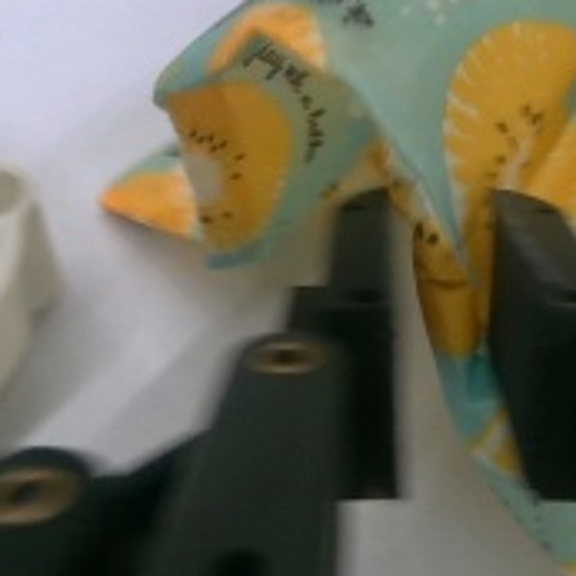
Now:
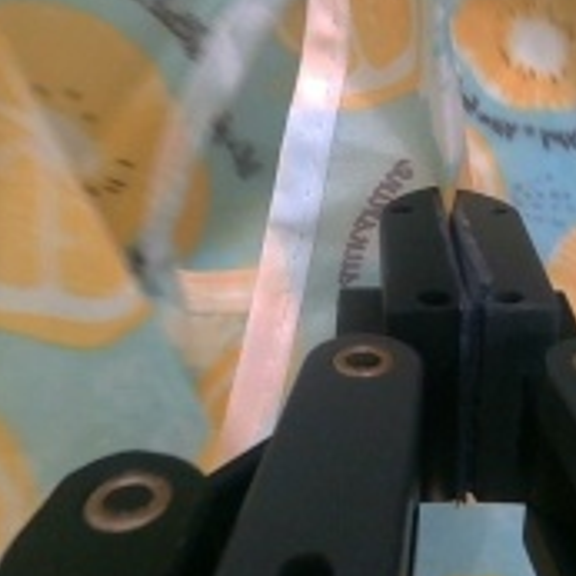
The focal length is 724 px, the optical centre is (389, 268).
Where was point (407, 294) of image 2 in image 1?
on the gripper
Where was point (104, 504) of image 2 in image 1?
on the gripper
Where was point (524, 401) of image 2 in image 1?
on the gripper
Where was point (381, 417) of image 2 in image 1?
on the gripper
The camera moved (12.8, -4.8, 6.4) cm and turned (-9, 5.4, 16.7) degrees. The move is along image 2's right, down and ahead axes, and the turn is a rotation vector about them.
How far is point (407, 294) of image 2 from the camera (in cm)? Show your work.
Same point in image 1: it moves with the camera, so can't triangulate
Depth by eye: about 8.9 cm
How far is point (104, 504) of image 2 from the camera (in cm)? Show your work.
Same point in image 1: it moves with the camera, so can't triangulate
Depth by eye: about 6.0 cm
